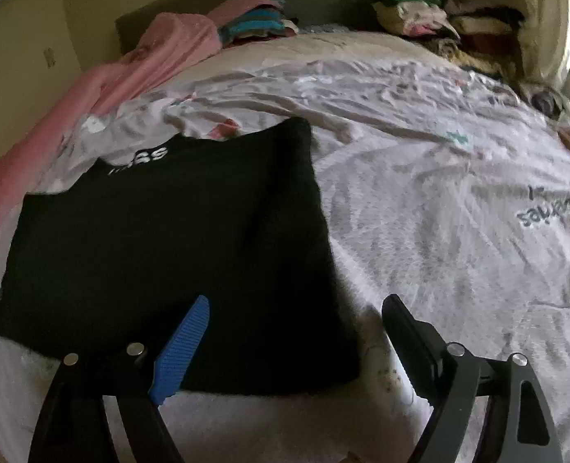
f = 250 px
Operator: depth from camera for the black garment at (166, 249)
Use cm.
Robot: 14.8
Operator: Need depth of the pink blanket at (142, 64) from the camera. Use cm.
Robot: 70.6
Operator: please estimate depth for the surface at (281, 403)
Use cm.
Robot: 9.8
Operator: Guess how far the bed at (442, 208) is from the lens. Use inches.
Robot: 6.4
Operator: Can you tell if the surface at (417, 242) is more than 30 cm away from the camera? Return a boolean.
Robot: False
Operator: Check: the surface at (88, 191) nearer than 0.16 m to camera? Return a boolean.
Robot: False
